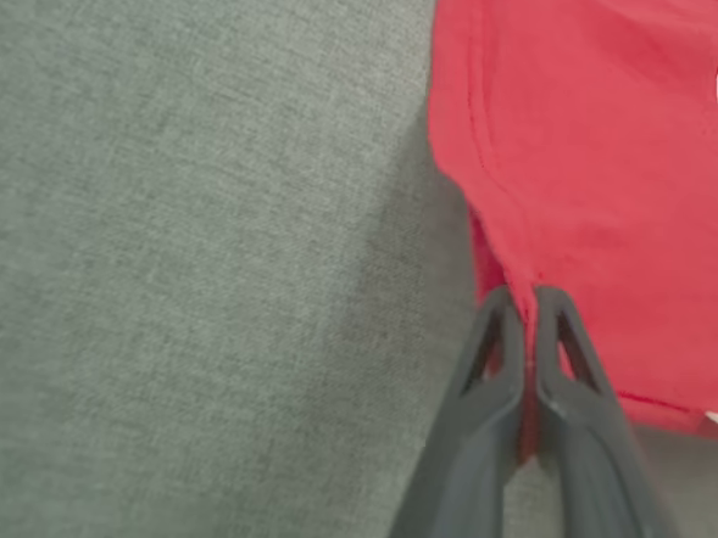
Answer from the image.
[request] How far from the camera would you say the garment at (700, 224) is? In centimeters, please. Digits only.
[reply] 19.9
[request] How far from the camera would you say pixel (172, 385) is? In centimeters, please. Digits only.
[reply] 13.1
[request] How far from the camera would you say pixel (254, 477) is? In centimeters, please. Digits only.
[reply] 12.9
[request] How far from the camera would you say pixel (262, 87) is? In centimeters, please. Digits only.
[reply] 16.2
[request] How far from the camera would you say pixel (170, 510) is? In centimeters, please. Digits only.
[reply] 12.2
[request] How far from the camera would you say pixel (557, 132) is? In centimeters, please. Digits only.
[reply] 20.0
